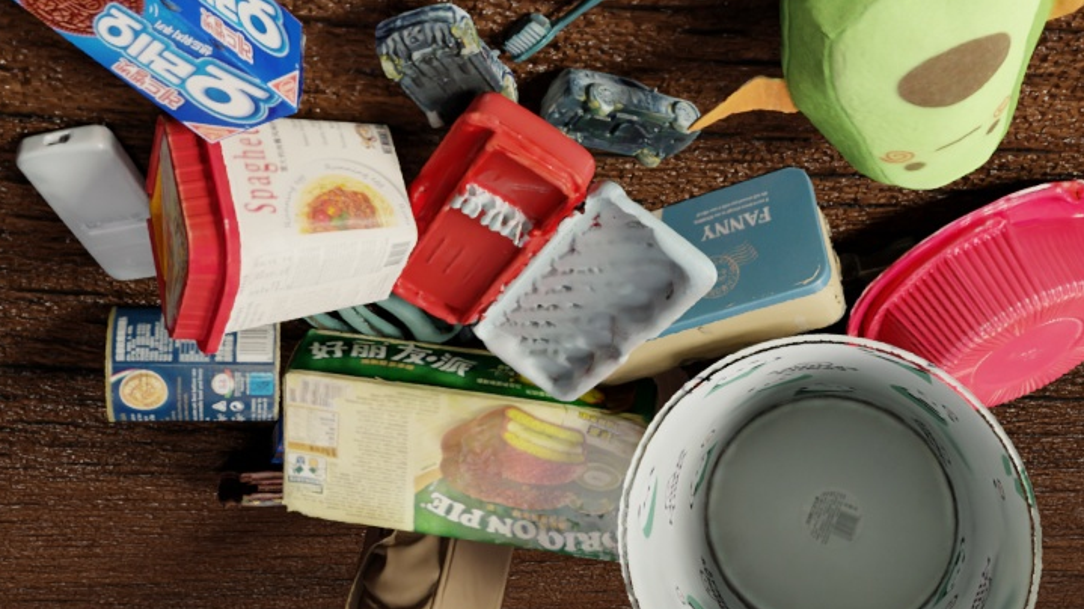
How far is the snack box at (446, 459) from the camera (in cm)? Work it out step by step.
Edge pixels: (282, 414), (630, 466)
Real size ≈ 23.1 cm
Size in pixels = sqrt((630 - 282)^2 + (466 - 414)^2) = 352 px
Focal length ≈ 1380 px
Depth = focal length * real size / size in pixels = 1380 * 23.1 / 352 = 90.6 cm
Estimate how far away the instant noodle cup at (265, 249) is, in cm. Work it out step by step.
Edge pixels: (151, 235), (417, 235)
Real size ≈ 14.3 cm
Size in pixels = 417 - 151 = 266 px
Depth = focal length * real size / size in pixels = 1380 * 14.3 / 266 = 74.2 cm
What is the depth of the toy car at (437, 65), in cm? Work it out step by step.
Edge pixels: (386, 76), (483, 40)
Real size ≈ 5.2 cm
Size in pixels = sqrt((483 - 386)^2 + (76 - 40)^2) = 103 px
Depth = focal length * real size / size in pixels = 1380 * 5.2 / 103 = 69.7 cm
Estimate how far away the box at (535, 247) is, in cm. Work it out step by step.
Edge pixels: (420, 169), (658, 335)
Real size ≈ 16.0 cm
Size in pixels = sqrt((658 - 420)^2 + (335 - 169)^2) = 290 px
Depth = focal length * real size / size in pixels = 1380 * 16.0 / 290 = 76.1 cm
